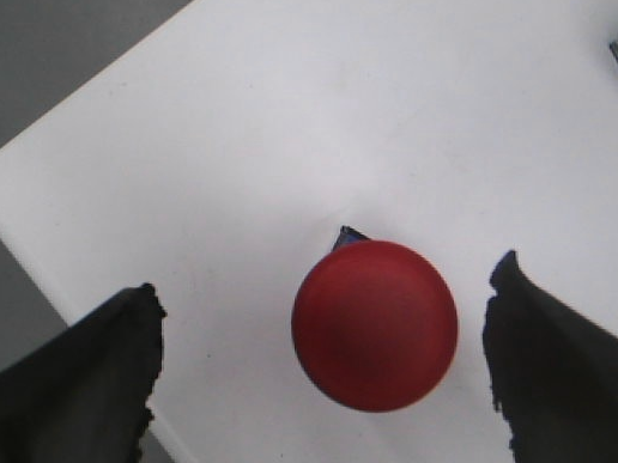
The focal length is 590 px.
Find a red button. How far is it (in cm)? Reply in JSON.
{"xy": [375, 312], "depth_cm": 13.3}
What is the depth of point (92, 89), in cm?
21.2
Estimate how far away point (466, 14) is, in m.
0.217
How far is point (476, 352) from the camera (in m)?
0.208
